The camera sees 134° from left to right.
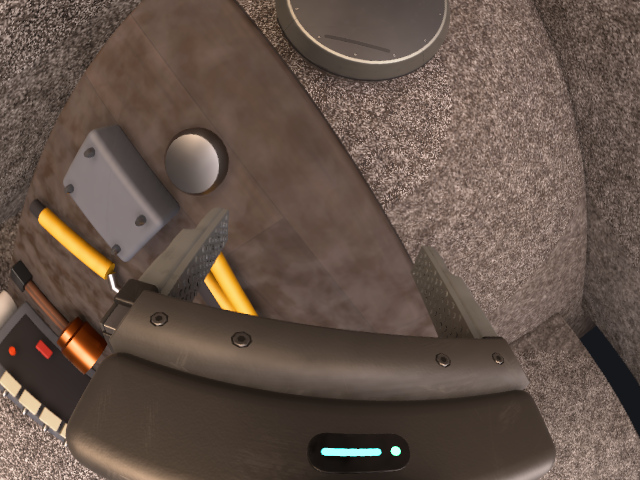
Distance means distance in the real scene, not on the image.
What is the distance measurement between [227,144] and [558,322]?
2349 mm

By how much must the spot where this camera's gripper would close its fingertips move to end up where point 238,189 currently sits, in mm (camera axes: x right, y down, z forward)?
(-86, -53, 114)

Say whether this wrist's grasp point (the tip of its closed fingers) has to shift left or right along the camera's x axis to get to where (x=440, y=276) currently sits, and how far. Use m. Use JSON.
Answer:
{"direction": "right", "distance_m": 0.056}

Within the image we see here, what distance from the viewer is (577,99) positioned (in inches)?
30.08

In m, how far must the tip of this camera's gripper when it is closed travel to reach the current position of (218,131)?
0.170

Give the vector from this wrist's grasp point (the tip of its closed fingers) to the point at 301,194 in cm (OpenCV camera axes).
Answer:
(-2.2, -4.7, 11.7)

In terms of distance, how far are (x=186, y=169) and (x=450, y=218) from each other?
116.6 centimetres

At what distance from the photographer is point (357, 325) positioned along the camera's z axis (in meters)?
0.358

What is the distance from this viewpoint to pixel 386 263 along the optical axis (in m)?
0.309

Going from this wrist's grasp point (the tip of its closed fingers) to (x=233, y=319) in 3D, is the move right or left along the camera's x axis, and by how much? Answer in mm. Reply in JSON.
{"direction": "left", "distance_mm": 24}

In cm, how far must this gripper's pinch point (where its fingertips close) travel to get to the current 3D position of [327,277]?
17.1

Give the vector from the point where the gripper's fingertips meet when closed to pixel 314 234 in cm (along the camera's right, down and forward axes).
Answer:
(-0.9, -0.7, 13.8)

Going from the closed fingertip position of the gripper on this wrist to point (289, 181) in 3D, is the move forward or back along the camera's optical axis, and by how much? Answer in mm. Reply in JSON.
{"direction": "forward", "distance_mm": 110}

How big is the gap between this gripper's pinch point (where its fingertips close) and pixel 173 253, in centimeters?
8.3

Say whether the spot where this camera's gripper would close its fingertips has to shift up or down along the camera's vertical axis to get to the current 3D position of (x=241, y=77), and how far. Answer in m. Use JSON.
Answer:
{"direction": "up", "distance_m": 0.151}

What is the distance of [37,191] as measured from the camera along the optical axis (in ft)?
0.839

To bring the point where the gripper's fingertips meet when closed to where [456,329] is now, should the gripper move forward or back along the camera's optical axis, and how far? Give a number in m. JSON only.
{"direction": "back", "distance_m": 0.051}

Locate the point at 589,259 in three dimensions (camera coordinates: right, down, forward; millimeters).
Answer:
(1861, 135, 1224)

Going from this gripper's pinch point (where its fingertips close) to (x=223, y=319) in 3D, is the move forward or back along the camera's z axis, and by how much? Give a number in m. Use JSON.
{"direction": "back", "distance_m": 0.092}

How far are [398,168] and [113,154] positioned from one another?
3.317ft
